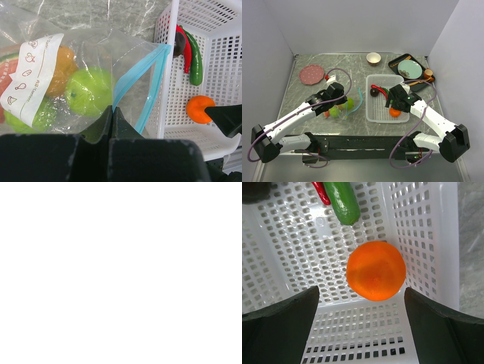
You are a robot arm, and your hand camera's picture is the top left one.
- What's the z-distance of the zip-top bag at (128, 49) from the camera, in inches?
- About 13.2 in.
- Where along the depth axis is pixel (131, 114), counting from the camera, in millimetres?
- It's 355 mm away.
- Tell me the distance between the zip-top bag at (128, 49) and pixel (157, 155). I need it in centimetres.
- Around 32.3 cm.
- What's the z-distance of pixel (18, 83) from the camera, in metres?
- It's 0.205 m away.
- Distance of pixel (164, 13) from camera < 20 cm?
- nope
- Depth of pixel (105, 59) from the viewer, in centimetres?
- That's 31.3 cm.
